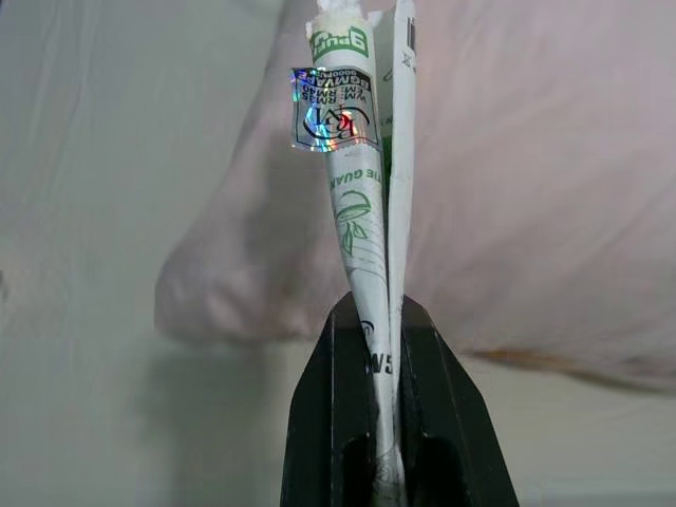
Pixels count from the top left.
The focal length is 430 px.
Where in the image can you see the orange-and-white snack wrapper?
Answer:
No orange-and-white snack wrapper in this image
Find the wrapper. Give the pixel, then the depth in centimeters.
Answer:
(364,158), 9.4 cm
